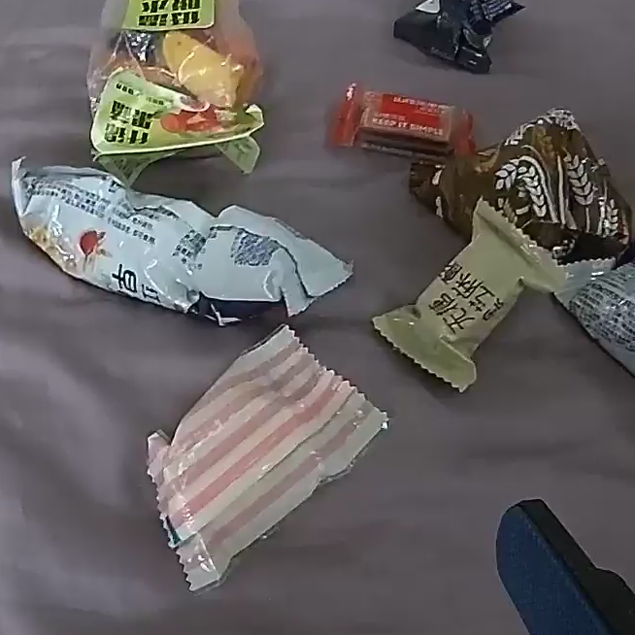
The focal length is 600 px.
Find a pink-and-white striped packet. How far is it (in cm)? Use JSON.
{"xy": [257, 453], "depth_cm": 17.2}
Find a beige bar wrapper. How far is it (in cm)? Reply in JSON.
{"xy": [470, 298], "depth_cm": 18.0}
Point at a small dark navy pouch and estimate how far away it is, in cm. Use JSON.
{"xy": [454, 16], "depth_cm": 26.2}
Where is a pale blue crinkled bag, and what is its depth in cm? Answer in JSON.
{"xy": [160, 250], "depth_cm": 20.5}
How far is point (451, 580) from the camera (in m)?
0.151
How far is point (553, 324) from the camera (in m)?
0.192
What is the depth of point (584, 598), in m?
0.071
